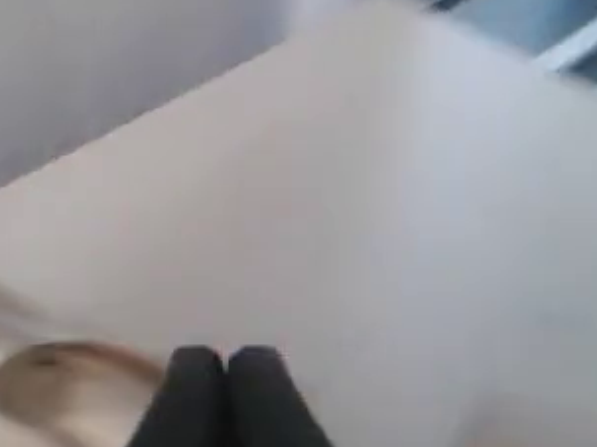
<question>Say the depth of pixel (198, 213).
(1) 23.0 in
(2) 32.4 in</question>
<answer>(1)</answer>
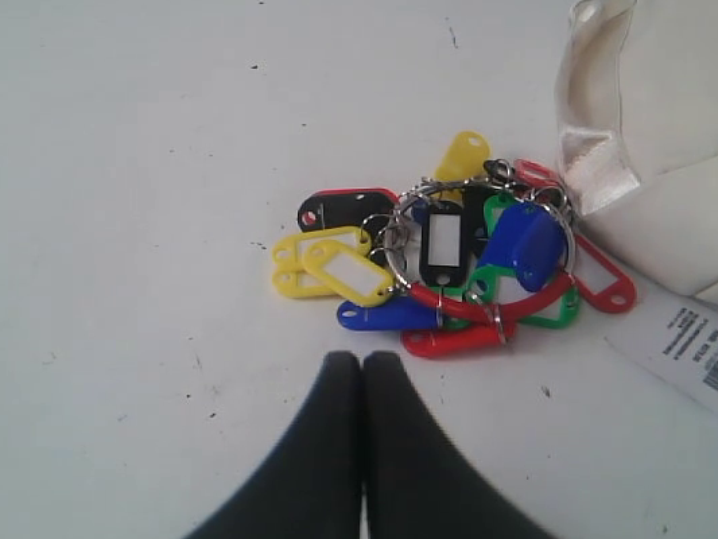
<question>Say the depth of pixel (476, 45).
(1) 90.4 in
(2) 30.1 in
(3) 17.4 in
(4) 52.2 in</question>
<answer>(3)</answer>
